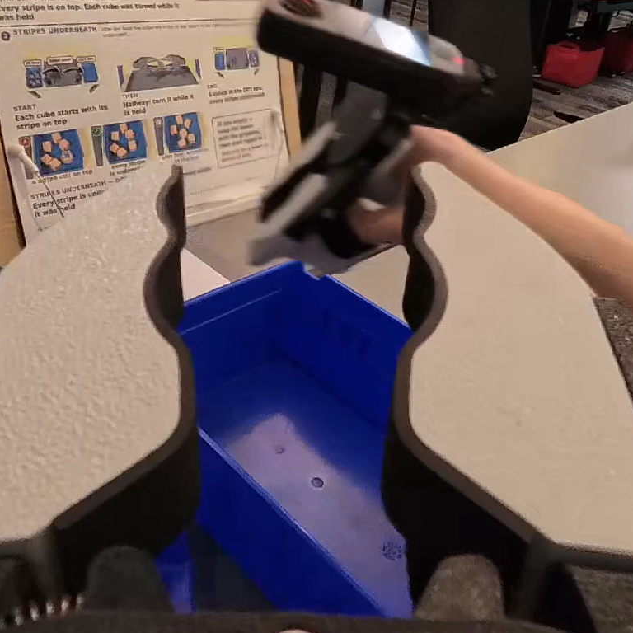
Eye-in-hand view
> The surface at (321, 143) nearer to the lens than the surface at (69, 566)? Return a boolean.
false
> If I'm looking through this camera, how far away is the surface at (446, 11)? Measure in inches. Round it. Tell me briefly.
Maybe 62 in.
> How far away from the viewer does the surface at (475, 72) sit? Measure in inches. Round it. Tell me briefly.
It's about 13 in away.
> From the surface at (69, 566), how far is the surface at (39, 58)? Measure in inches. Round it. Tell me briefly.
Around 19 in.
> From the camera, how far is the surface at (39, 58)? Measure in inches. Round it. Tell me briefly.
About 18 in from the camera.
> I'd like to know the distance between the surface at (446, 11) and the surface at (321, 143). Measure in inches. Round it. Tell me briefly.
54 in
